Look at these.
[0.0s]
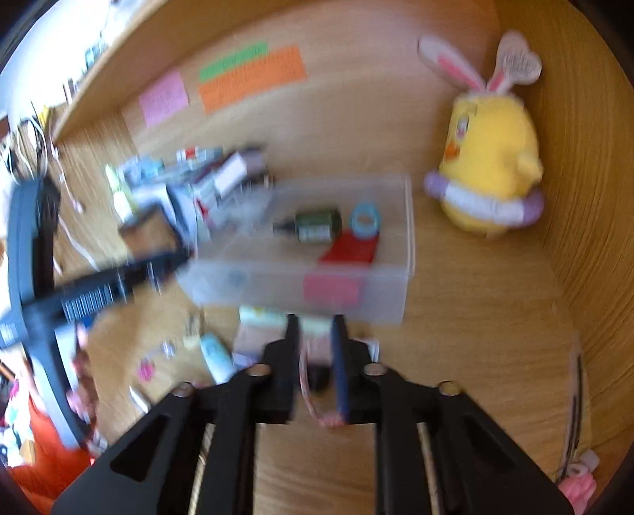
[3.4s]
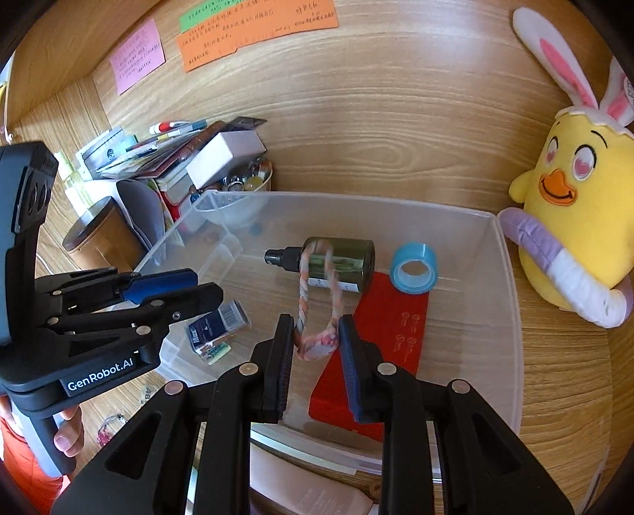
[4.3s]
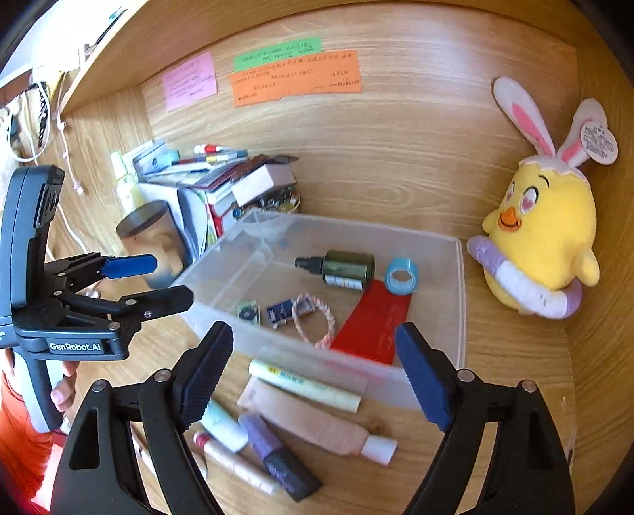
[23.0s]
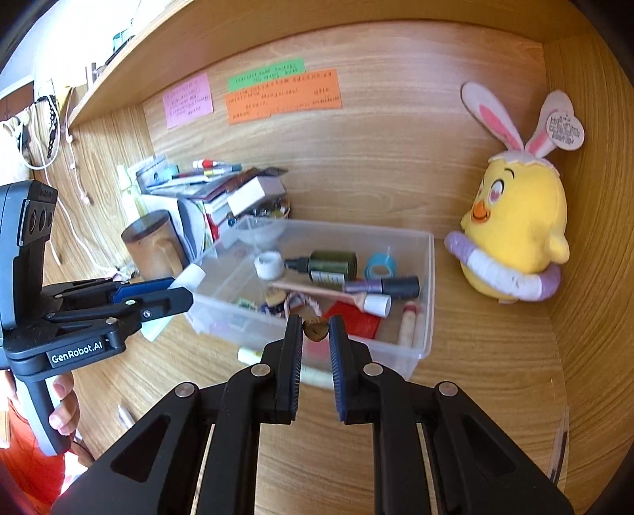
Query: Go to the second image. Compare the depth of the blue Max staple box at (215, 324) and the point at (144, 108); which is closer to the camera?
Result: blue Max staple box at (215, 324)
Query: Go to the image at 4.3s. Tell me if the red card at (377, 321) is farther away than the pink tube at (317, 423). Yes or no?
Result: Yes
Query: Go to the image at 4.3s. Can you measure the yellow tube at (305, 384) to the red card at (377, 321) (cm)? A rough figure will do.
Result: 9
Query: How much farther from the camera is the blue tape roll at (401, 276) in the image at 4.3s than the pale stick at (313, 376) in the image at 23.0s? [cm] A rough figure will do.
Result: 6
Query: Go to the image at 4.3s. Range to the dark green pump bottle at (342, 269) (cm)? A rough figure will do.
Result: 27
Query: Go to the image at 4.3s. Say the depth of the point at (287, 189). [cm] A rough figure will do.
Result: 38
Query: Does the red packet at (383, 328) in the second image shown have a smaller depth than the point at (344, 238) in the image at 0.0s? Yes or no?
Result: Yes
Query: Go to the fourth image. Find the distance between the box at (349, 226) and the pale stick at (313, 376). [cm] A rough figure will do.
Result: 18
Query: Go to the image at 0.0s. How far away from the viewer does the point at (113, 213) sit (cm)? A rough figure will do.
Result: 42
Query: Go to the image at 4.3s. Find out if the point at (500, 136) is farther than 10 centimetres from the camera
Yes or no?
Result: Yes
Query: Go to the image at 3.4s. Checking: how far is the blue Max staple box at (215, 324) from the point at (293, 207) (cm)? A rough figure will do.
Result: 11
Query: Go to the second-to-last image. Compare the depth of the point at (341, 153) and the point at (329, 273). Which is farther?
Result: point at (341, 153)
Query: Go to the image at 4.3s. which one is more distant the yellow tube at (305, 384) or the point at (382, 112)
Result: point at (382, 112)
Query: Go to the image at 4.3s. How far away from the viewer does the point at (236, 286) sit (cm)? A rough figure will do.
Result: 30
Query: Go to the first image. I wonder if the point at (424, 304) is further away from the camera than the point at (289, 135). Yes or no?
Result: No
